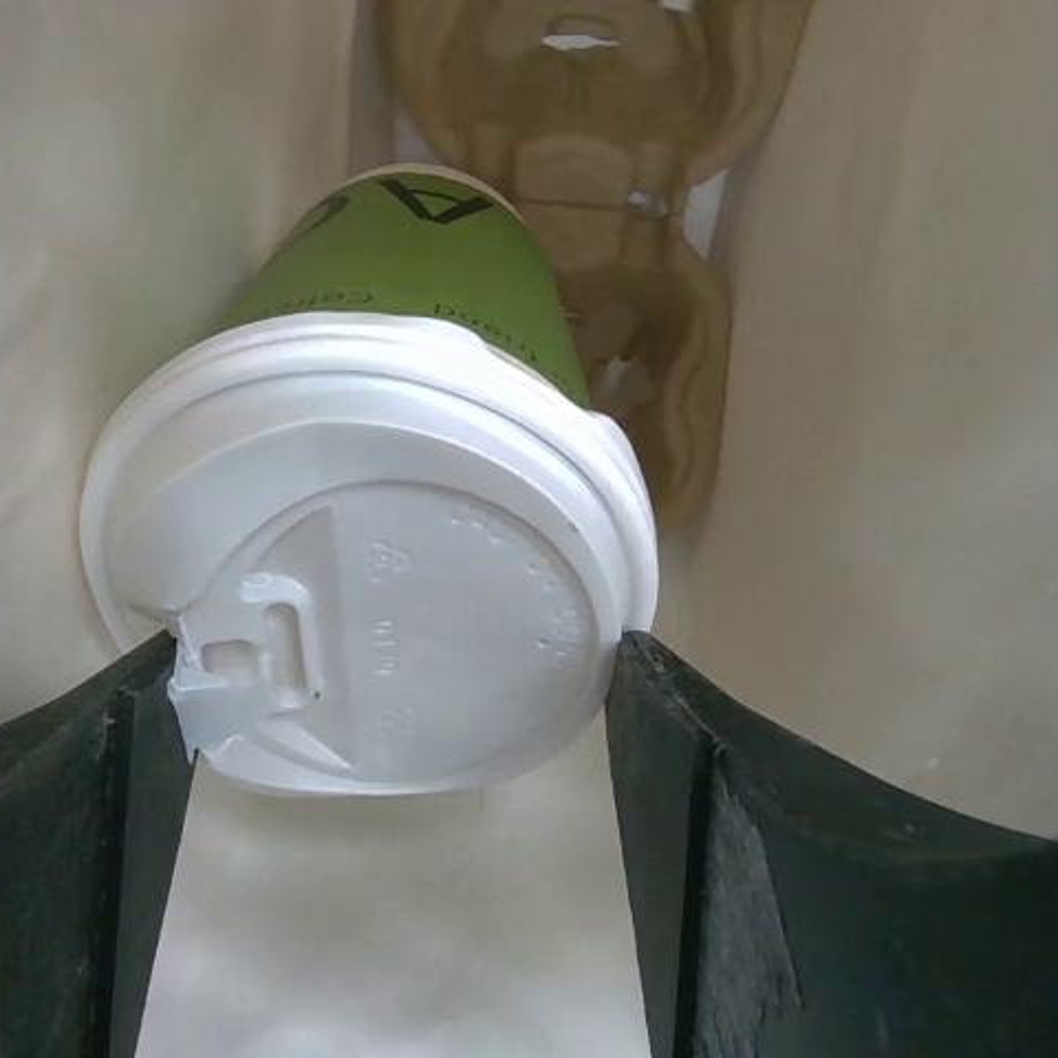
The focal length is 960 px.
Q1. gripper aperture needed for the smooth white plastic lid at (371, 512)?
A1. 79 millimeters.

